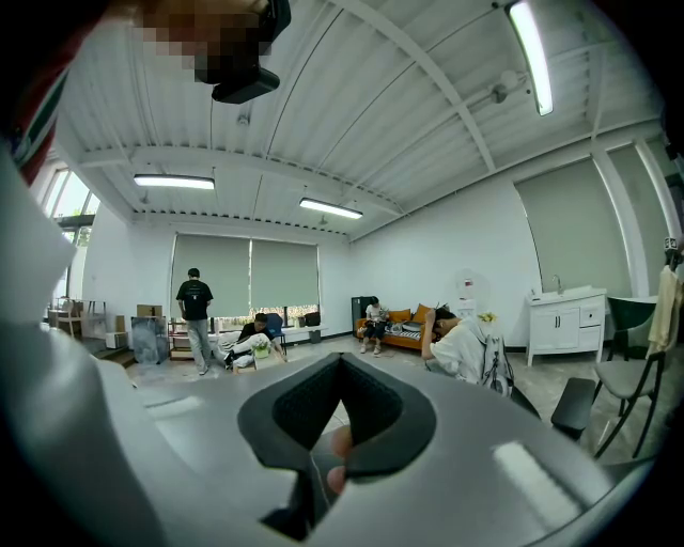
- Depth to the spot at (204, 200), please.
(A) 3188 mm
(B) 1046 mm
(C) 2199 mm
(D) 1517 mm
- (C)
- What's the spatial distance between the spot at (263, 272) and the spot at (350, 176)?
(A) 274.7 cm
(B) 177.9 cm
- (A)
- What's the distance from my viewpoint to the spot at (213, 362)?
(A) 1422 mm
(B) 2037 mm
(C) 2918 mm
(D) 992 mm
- (B)
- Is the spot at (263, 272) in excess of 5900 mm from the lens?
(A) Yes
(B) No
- (B)
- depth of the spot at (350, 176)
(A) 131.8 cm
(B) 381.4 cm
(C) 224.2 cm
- (C)
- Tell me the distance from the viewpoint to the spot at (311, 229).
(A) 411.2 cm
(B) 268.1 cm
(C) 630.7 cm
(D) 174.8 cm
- (A)
